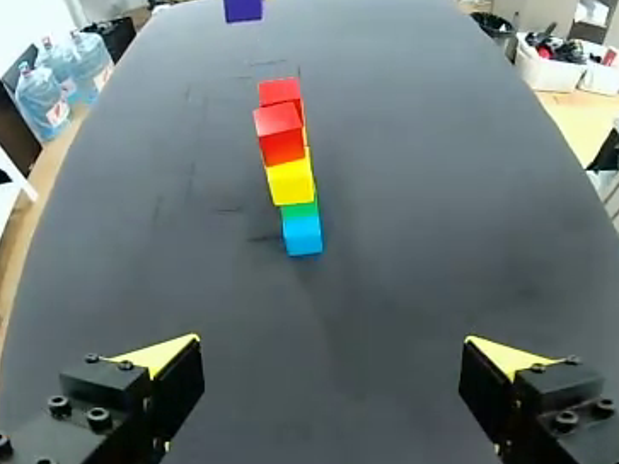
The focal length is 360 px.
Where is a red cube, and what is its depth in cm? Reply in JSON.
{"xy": [277, 121], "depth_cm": 23.6}
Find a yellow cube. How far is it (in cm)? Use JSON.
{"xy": [289, 178], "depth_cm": 24.6}
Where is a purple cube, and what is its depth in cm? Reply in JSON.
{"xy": [242, 5], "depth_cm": 25.1}
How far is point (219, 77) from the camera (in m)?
0.48
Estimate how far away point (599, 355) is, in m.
0.24
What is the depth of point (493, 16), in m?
1.71
